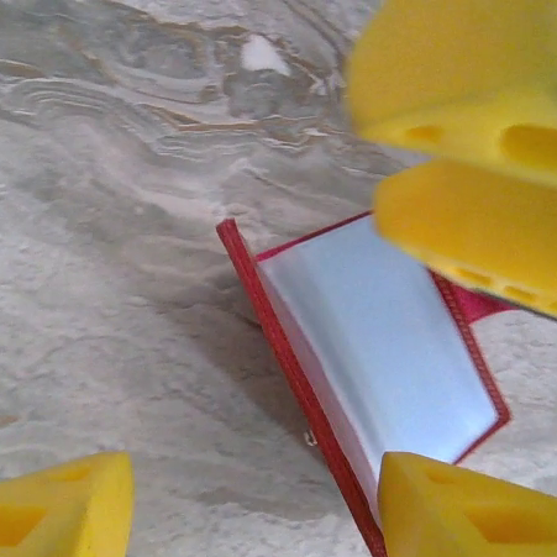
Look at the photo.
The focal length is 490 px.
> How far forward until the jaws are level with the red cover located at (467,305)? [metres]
0.119 m
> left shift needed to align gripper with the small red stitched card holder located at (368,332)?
no
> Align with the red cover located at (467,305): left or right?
right
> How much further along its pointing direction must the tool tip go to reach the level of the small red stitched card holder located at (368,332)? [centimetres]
9.1 cm
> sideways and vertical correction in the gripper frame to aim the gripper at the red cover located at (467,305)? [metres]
right by 0.092 m, then down by 0.022 m
